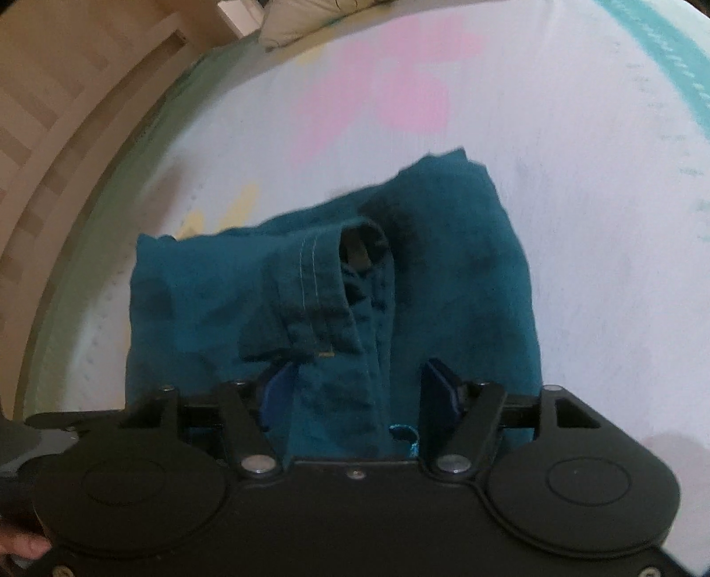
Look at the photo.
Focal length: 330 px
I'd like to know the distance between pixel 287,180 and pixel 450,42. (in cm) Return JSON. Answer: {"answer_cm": 23.6}
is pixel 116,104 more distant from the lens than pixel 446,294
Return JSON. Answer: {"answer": true}
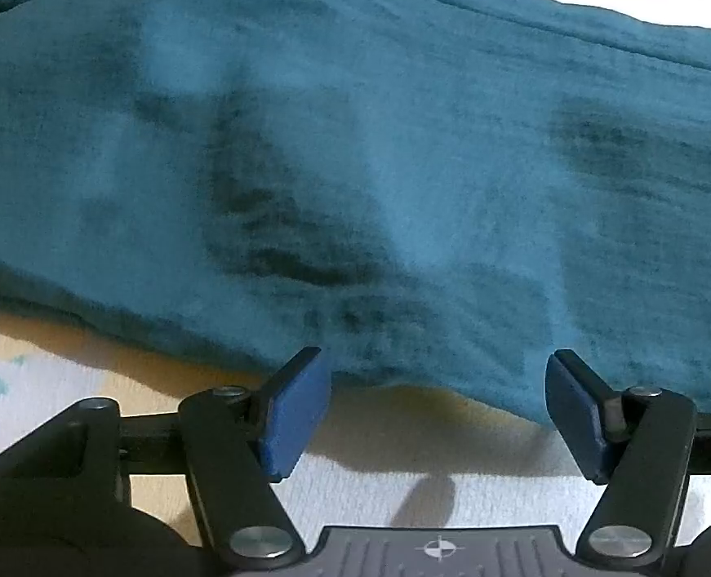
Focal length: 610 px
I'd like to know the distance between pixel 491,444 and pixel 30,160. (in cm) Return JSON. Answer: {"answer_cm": 20.9}
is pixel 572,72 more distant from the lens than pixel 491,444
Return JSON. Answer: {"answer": true}
